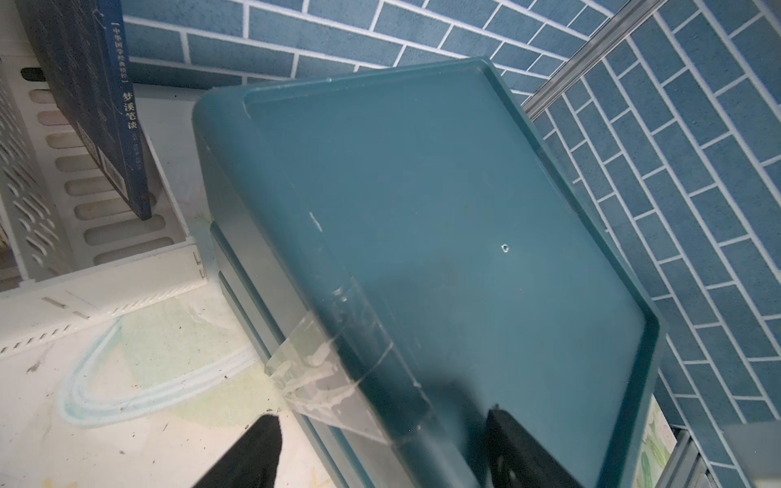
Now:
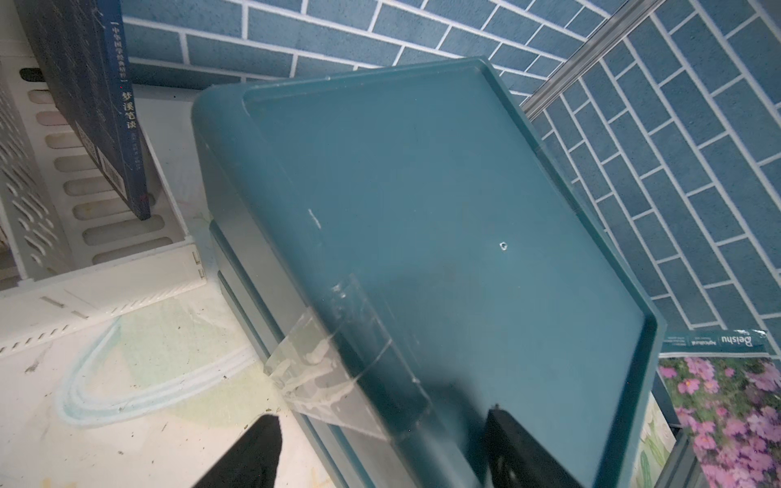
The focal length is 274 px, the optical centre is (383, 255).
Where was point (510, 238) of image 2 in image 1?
[512, 239]
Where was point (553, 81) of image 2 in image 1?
[555, 81]
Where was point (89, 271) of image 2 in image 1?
[90, 272]
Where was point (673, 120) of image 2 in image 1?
[675, 119]
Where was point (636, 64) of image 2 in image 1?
[639, 63]
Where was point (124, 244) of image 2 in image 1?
[125, 244]
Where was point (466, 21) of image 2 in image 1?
[468, 20]
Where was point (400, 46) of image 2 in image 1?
[402, 46]
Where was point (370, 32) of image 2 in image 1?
[371, 31]
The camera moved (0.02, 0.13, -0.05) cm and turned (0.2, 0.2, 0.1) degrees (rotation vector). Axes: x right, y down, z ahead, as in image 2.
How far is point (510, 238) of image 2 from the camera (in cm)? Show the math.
Same point in image 1: (512, 239)
Lens distortion: small
With the camera's turn undone = (512, 239) rotated by (-0.2, -0.2, -0.1) degrees = (511, 240)
Shift in y = 240 − 238 = 2 px, too small to triangulate
Estimated depth ≈ 14.6 cm
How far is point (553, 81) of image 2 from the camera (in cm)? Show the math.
Same point in image 1: (555, 81)
Lens distortion: small, but non-square pixels can throw off triangulation
Estimated depth ≈ 63.5 cm
